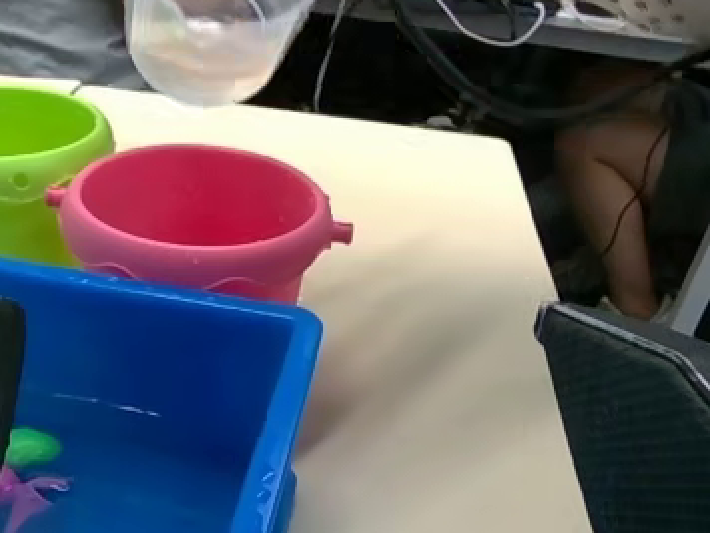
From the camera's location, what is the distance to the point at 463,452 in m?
0.336

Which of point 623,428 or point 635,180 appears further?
point 635,180

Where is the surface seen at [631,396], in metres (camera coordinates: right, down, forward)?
(0.027, 0.013, 0.080)

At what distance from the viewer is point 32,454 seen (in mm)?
275

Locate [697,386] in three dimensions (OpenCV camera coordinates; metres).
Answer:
(0.030, 0.011, 0.073)

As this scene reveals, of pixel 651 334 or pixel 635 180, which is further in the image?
pixel 635 180

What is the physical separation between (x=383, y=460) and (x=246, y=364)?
0.279 ft

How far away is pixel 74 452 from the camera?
0.282m

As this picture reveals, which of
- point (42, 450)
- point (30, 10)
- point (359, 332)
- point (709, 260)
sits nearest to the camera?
point (42, 450)

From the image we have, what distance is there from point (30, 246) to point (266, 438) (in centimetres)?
18.0

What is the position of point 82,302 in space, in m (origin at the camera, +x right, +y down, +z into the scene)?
(-0.096, 0.013, 0.268)

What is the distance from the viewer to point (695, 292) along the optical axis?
1.258m

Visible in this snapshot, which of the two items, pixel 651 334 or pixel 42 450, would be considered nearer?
pixel 651 334

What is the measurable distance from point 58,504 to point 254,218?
6.01 inches

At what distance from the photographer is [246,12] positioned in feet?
1.118

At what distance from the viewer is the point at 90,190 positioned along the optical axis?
1.045 ft

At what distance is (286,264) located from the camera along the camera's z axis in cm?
29.1

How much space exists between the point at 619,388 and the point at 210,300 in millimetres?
201

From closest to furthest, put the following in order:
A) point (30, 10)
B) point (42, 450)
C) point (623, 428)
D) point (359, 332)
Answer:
point (623, 428) < point (42, 450) < point (359, 332) < point (30, 10)

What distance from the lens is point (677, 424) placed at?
0.073 m

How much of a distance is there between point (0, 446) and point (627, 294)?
138.6cm

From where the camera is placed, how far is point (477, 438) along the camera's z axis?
1.131ft

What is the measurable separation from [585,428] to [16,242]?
0.986 feet
